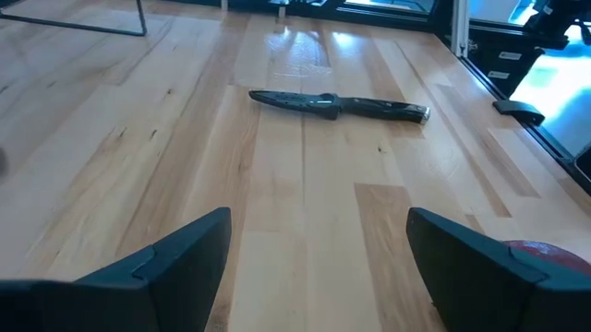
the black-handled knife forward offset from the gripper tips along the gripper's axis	224 millimetres.
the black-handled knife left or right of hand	Right.
